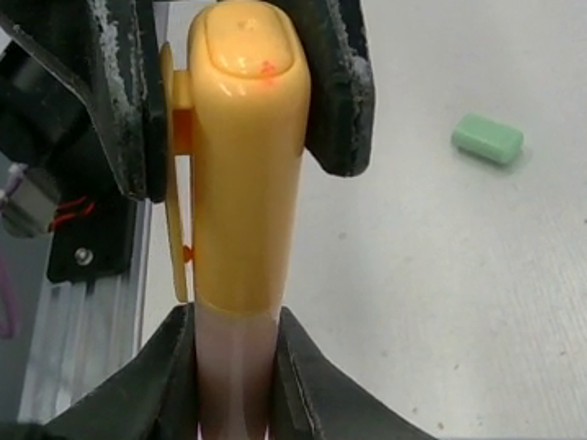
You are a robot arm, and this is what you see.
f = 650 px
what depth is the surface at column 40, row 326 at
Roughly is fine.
46 centimetres
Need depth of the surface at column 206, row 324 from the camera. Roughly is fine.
10 centimetres
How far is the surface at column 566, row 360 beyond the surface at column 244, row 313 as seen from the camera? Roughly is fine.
25 centimetres
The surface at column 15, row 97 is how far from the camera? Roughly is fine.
40 centimetres
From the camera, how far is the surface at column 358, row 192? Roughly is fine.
44 centimetres
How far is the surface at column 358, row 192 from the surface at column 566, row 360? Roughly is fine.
17 centimetres
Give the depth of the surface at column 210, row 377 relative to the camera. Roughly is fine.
11 centimetres
